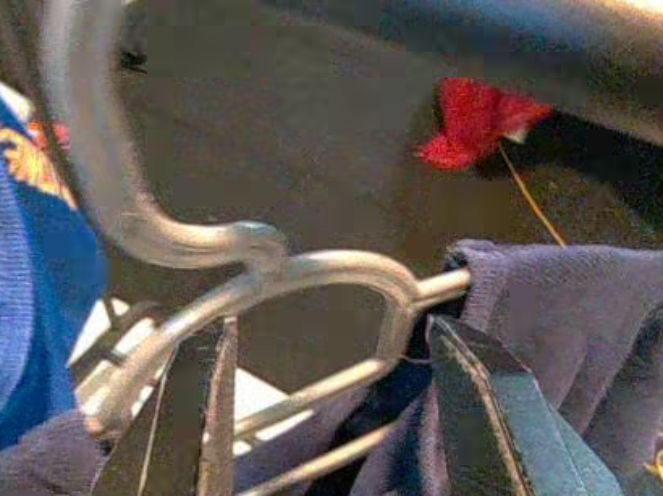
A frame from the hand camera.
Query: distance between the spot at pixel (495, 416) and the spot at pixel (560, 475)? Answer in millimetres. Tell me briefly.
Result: About 10 millimetres, straight-line.
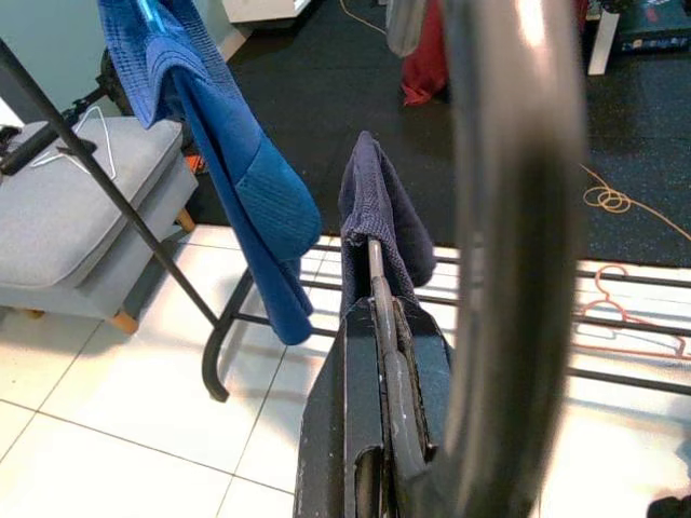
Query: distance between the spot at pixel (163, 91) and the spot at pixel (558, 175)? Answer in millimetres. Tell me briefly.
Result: About 337 millimetres, straight-line.
